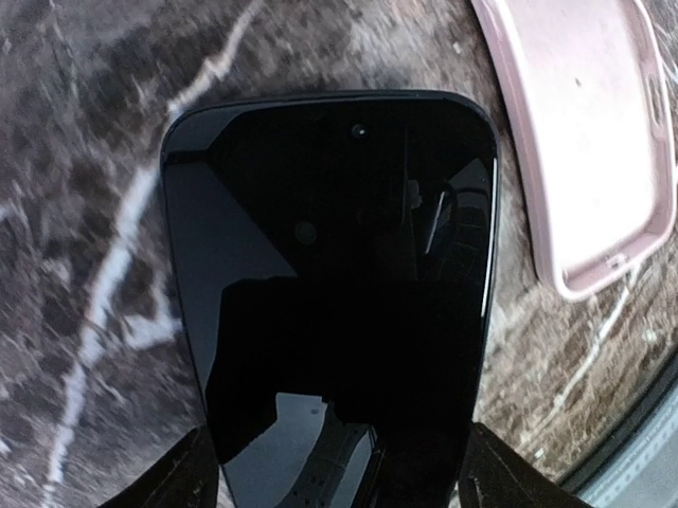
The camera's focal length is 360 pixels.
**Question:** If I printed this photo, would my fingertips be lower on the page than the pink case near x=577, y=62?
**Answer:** yes

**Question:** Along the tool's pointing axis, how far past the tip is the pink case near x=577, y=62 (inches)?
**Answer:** 1.5

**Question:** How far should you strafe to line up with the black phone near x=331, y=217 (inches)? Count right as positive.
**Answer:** -0.1

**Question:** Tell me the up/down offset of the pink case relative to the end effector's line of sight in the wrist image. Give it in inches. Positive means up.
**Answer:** 4.2

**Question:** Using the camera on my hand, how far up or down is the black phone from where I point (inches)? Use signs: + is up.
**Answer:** 2.5

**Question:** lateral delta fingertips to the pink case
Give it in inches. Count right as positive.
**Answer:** 2.9

